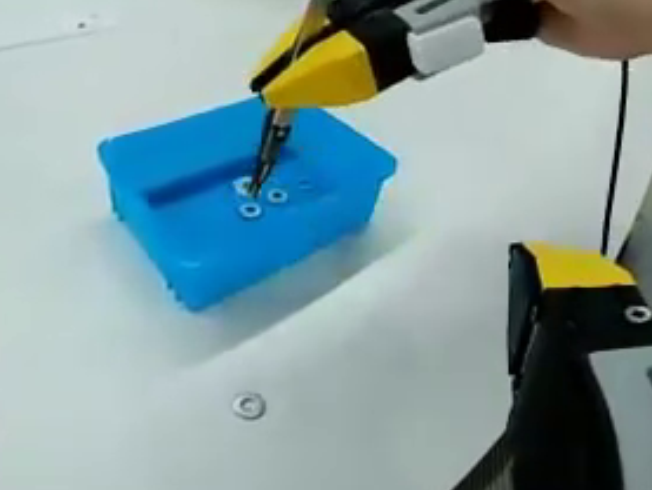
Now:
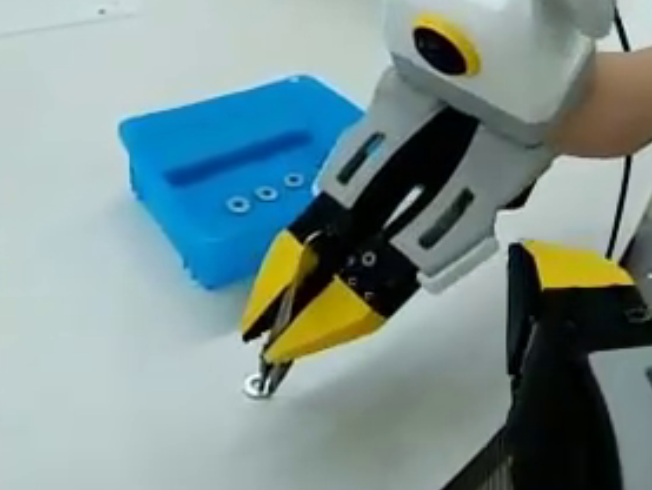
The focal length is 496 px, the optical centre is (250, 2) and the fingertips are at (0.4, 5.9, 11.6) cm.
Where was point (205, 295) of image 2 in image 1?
[191, 318]
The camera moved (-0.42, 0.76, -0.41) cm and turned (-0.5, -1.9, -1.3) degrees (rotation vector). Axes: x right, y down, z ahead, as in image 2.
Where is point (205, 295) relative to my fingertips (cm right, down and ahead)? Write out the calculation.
Match in image 1: (191, 318)
Lens distortion: too large to triangulate
Depth by eye ≈ 24.8 cm
Right of the camera ≈ -2.6 cm
Down from the camera ≈ 16.8 cm
From the fingertips = (right, down, depth) - fingertips = (-2.6, 16.8, 24.8) - (0.4, 5.9, 11.6) = (-3.0, 10.9, 13.2) cm
Would closing now pinch that exact spot? no
